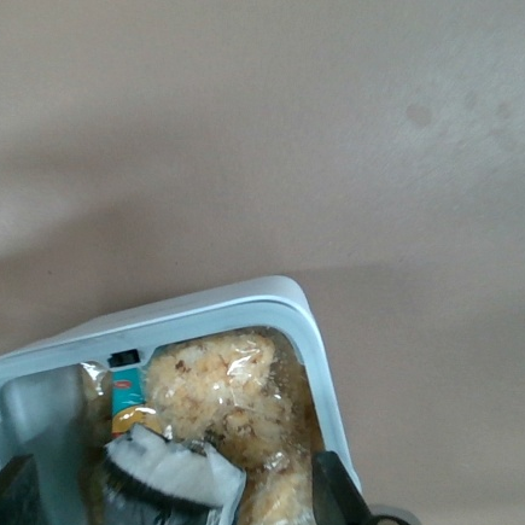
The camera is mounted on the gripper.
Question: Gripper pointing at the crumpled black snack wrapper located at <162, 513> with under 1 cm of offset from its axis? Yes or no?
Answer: no

